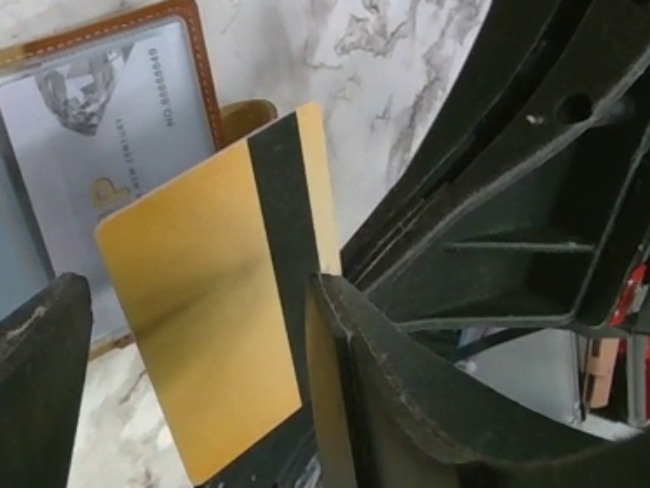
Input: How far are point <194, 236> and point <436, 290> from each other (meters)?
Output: 0.078 meters.
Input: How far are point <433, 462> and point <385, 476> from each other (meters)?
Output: 0.018 meters.
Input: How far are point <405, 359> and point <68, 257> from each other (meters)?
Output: 0.150 meters.
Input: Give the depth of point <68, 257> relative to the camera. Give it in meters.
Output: 0.222 meters.
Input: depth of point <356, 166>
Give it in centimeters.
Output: 40.9 centimeters.
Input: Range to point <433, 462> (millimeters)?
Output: 64 millimeters.
